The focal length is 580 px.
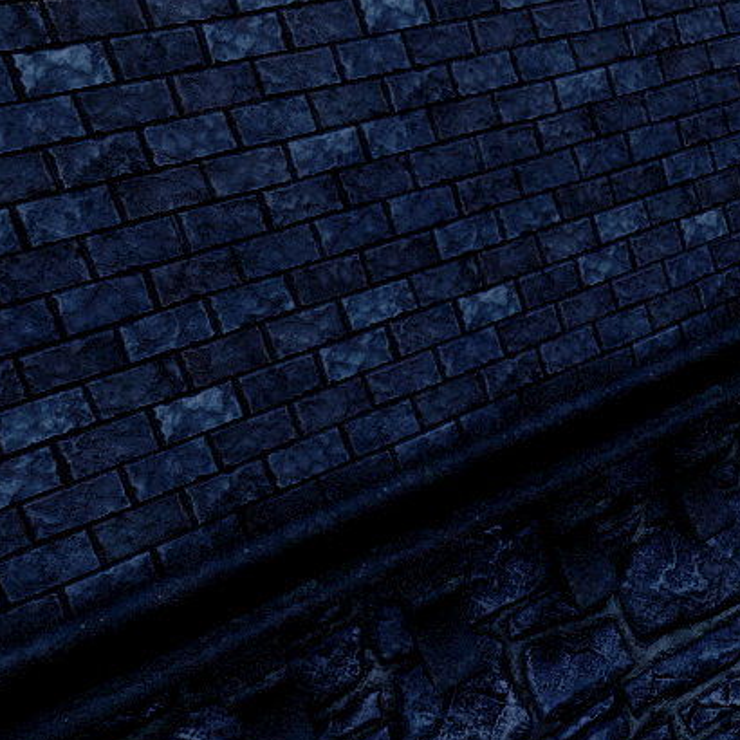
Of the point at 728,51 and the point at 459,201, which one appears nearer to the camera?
the point at 459,201

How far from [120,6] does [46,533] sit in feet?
7.20

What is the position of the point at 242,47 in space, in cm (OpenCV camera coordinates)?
(-56, -143, 262)

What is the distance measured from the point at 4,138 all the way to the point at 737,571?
5011mm

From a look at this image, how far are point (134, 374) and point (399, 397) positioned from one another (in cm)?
119

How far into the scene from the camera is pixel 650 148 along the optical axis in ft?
10.6

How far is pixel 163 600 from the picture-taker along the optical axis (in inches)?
96.8

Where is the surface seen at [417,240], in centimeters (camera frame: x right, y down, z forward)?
(24, -63, 284)

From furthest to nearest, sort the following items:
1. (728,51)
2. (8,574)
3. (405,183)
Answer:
(728,51) > (405,183) > (8,574)

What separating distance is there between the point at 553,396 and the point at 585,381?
0.22m

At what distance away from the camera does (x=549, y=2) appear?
120 inches

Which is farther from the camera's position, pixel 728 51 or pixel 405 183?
pixel 728 51

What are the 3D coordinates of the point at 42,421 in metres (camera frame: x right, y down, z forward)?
(-1.31, 0.21, 2.40)

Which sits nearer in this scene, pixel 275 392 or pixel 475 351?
pixel 275 392

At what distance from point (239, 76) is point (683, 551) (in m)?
3.97

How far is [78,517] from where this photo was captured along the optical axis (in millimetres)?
2433

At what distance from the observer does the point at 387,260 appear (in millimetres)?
2793

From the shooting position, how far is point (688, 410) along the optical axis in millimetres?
3381

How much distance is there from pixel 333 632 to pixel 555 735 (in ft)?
5.51

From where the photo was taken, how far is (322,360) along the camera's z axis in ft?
8.88

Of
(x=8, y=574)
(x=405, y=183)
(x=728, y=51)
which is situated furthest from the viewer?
(x=728, y=51)

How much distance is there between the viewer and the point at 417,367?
2.83 m

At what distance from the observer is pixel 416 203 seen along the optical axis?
2835mm
